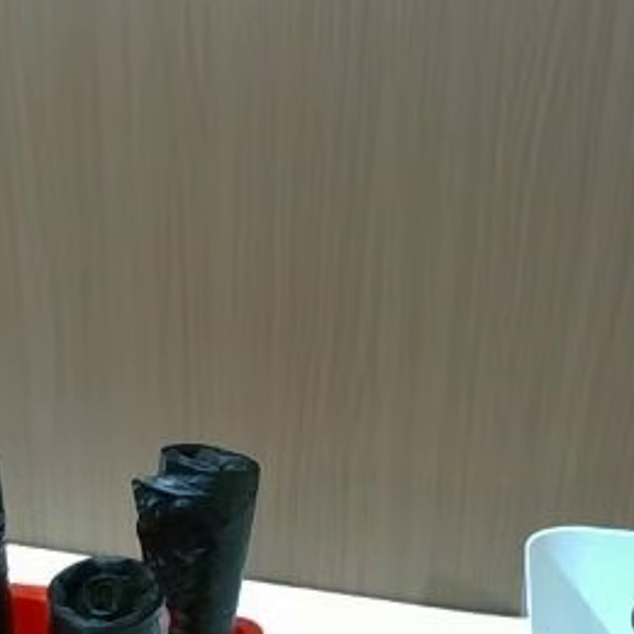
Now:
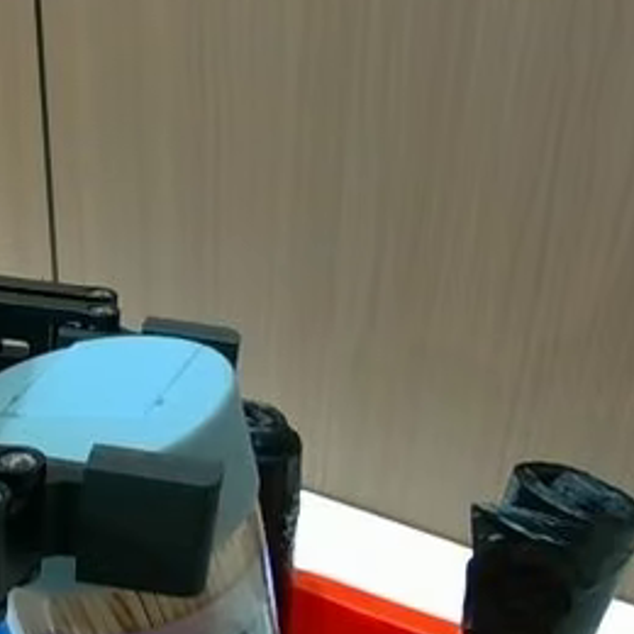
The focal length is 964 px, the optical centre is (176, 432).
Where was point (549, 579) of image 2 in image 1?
[197, 525]
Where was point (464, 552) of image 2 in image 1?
hidden
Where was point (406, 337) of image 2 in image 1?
[93, 395]
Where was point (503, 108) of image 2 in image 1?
[135, 199]
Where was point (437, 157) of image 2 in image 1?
[92, 242]
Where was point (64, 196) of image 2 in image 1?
out of view
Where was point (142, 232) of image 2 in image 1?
out of view
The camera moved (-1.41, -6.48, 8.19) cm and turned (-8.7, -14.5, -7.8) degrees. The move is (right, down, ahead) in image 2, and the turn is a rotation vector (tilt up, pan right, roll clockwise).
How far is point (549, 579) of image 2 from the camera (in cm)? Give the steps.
Same point in image 1: (197, 525)
Lens distortion: small
Corrected for the turn = (197, 525) rotated by (8.7, 14.5, 7.8) degrees = (444, 398)
Disparity in y = 398 - 579 = -181 px
Pixels from centre = 398 - 432 = -34 px
Depth = (focal length × move down - pixels from centre × move ahead) / disparity = (964 × (-6.48) - (-34) × 8.19) / (-181) = (-6246.72 - (-278.46)) / (-181) = -5968.26 / (-181) = 33.0 cm
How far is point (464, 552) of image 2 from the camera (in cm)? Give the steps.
Same point in image 1: hidden, so can't triangulate
Estimated depth ≈ 58.1 cm
